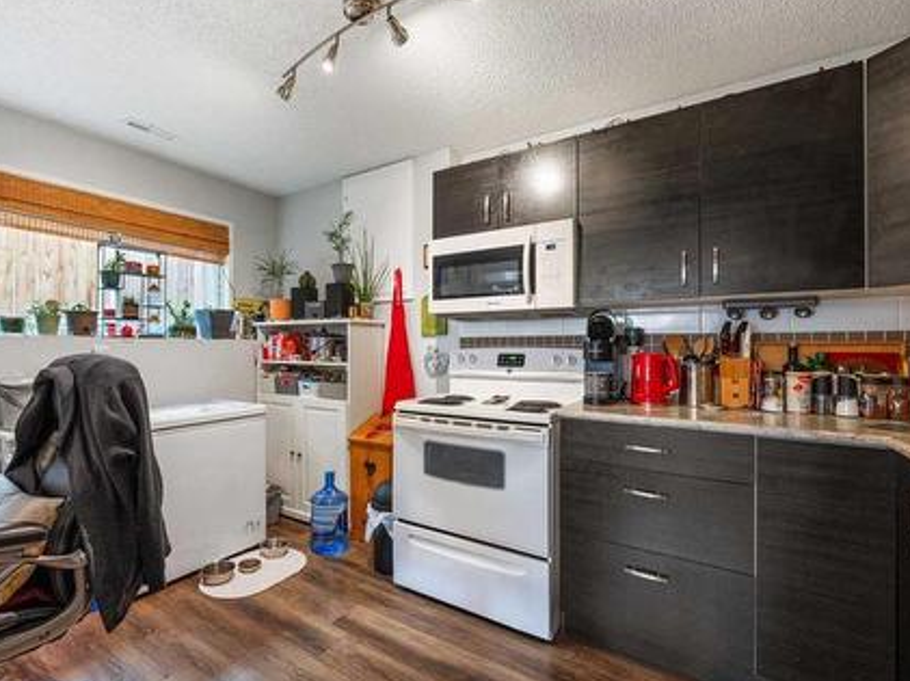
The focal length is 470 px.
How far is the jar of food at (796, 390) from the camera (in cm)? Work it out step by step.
Edge pixels: (799, 371), (798, 414)
Actual span ≈ 17.0 cm
Apparent span = √((799 - 798)² + (414 - 371)²) = 43 px
Distance from the camera = focal length × actual span / apparent span = 470 × 17.0 / 43 = 185.8 cm
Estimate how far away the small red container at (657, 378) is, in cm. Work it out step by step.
Edge pixels: (654, 351), (654, 405)
Actual span ≈ 24.6 cm
Apparent span = 405 - 351 = 54 px
Distance from the camera = focal length × actual span / apparent span = 470 × 24.6 / 54 = 214.1 cm
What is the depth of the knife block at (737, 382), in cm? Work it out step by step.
Edge pixels: (735, 356), (734, 409)
Actual span ≈ 22.6 cm
Apparent span = √((735 - 734)² + (409 - 356)²) = 53 px
Distance from the camera = focal length × actual span / apparent span = 470 × 22.6 / 53 = 200.4 cm
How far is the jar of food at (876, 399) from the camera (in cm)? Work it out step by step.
Edge pixels: (876, 374), (875, 419)
Actual span ≈ 17.1 cm
Apparent span = √((876 - 875)² + (419 - 374)²) = 45 px
Distance from the camera = focal length × actual span / apparent span = 470 × 17.1 / 45 = 178.6 cm
